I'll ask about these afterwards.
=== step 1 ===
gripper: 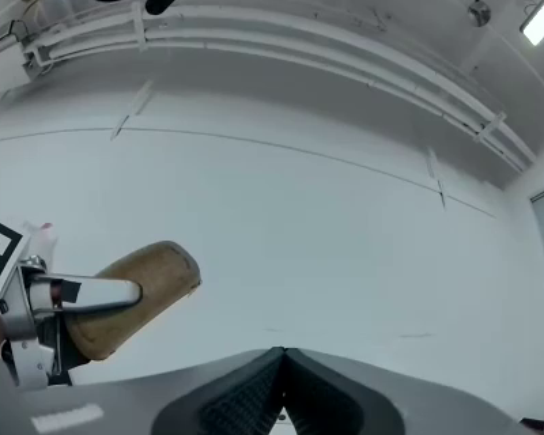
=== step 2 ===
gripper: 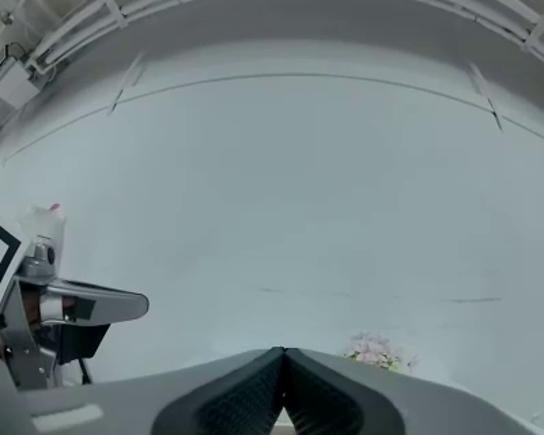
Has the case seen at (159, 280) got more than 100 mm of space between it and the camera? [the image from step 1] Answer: yes
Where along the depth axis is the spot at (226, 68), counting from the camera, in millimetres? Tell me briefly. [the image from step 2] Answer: About 1041 mm.
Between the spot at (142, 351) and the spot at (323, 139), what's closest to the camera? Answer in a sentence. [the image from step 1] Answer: The spot at (142, 351) is closer to the camera.
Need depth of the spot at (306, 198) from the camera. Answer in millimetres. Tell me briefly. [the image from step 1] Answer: Roughly 1106 mm from the viewpoint.
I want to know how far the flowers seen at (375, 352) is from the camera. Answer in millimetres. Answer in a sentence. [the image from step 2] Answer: It's 442 mm away.
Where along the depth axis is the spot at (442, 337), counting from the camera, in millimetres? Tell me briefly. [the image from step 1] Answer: Somewhere near 824 mm.
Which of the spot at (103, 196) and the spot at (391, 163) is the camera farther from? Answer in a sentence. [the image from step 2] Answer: The spot at (103, 196) sits farther back.
